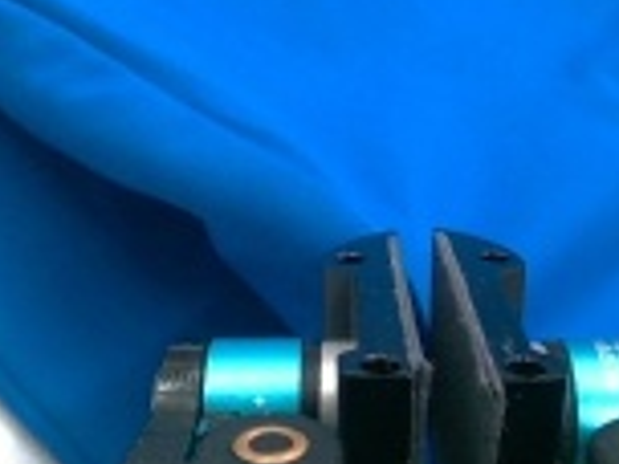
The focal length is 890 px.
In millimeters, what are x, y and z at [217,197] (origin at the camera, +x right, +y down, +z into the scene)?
(-14, -5, 139)

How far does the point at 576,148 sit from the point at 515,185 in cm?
1.9

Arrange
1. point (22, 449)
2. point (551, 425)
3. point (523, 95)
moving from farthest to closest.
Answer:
1. point (523, 95)
2. point (22, 449)
3. point (551, 425)

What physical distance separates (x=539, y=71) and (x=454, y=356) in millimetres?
117

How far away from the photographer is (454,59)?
193 mm

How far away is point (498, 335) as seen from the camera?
0.286ft

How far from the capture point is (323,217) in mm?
140

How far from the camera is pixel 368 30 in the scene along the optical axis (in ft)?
0.62

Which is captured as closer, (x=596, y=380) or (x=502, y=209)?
(x=596, y=380)

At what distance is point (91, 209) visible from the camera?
172mm

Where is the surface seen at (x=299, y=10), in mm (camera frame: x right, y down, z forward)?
(-2, -45, 186)

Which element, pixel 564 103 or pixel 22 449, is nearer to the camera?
pixel 22 449

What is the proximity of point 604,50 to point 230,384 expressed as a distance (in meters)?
0.15

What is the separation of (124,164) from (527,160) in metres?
0.08

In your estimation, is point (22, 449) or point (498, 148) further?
point (498, 148)

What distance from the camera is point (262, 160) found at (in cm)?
14.2

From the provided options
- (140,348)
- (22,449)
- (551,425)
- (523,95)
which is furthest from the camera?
(523,95)

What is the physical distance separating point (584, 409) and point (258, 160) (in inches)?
2.91

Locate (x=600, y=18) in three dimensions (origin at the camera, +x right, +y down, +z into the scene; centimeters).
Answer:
(6.8, -4.9, 20.8)

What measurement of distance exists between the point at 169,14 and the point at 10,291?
0.06 m

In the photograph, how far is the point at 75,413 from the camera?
14.7 cm

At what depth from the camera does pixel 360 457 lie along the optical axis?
8.3cm

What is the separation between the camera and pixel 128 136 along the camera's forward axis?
0.14 meters
